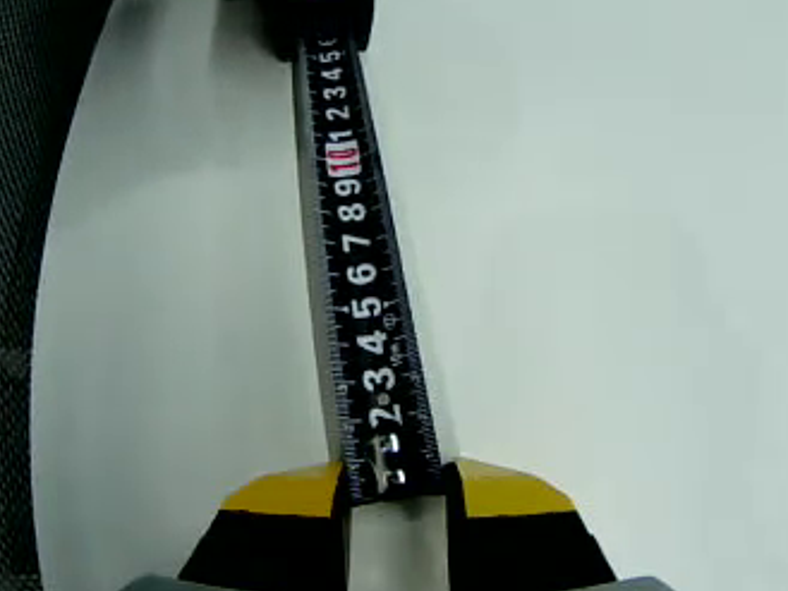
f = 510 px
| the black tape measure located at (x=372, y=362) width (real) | 2.5 cm |
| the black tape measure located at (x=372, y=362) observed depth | 12.7 cm |
